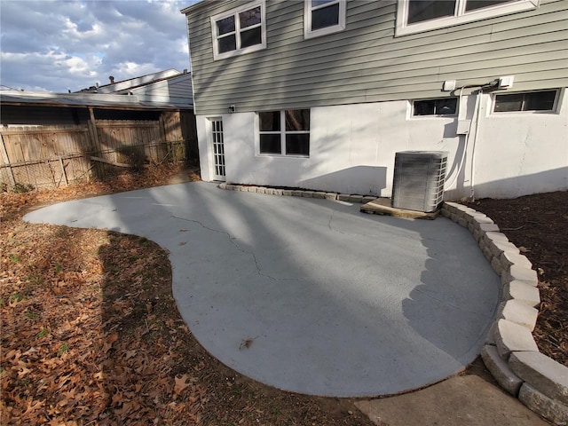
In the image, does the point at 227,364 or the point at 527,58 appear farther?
the point at 527,58

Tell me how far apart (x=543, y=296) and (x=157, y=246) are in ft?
15.1

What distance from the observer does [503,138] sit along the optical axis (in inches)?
198

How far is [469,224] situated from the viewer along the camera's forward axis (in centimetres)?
438

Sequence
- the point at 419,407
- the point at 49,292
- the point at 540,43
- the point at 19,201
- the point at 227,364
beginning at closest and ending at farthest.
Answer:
the point at 419,407 → the point at 227,364 → the point at 49,292 → the point at 540,43 → the point at 19,201

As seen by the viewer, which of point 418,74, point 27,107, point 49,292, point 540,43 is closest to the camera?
point 49,292

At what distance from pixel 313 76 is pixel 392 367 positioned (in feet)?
21.1

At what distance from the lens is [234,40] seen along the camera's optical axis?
8016mm

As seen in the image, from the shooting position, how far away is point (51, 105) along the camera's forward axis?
910 centimetres

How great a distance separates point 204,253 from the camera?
4121 millimetres

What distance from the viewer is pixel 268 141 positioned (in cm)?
809

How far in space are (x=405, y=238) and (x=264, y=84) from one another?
5.51m

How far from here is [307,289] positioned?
3068 mm

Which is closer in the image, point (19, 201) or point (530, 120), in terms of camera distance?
point (530, 120)

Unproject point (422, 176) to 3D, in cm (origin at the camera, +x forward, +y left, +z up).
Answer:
(491, -234, 62)

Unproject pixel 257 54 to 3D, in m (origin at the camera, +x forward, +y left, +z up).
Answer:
(7.59, 0.69, 4.15)

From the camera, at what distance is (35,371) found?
2223mm

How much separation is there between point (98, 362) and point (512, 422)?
2.81m

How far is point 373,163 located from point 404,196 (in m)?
1.45

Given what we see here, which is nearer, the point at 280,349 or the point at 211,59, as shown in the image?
the point at 280,349

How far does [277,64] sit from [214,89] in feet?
7.92

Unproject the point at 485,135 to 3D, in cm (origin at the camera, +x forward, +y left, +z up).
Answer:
(517, -360, 138)

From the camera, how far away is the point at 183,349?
2357 mm
